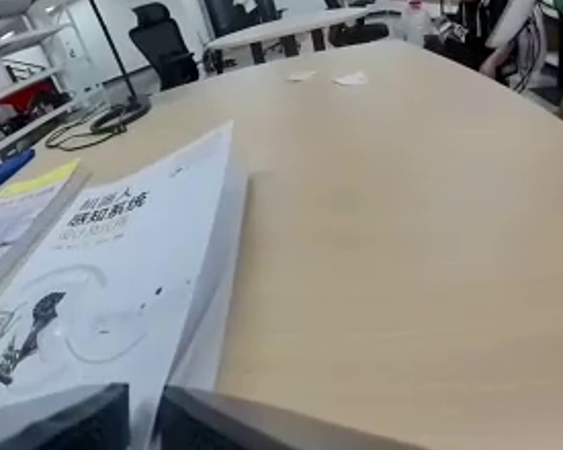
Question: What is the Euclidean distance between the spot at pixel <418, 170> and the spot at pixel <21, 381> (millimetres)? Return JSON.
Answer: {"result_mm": 320}

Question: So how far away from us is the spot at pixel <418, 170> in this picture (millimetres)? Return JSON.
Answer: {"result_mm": 266}

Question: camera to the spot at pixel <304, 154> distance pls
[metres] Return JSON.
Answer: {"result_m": 0.314}

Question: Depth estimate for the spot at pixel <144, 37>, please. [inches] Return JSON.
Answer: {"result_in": 74.3}

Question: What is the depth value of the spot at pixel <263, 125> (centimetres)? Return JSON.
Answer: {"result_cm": 39.7}

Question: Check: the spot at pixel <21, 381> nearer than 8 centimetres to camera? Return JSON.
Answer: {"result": false}

